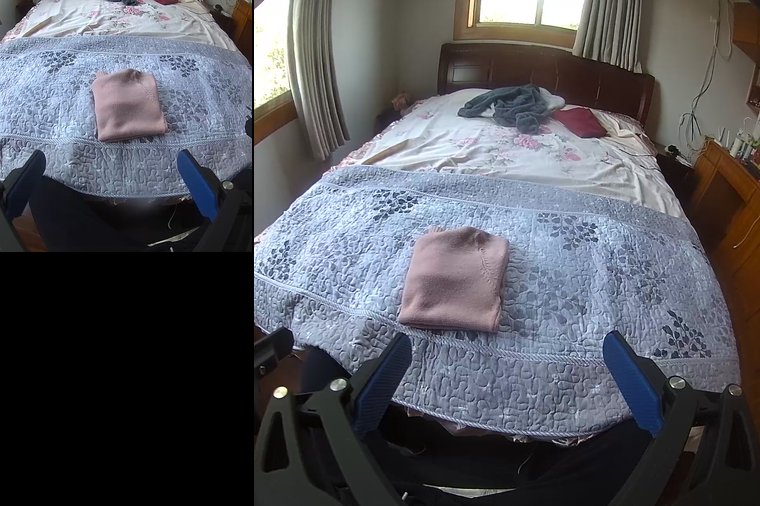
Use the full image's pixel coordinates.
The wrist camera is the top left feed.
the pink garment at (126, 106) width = 215 mm
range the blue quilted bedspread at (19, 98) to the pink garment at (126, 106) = 415 mm
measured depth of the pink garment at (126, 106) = 503 mm
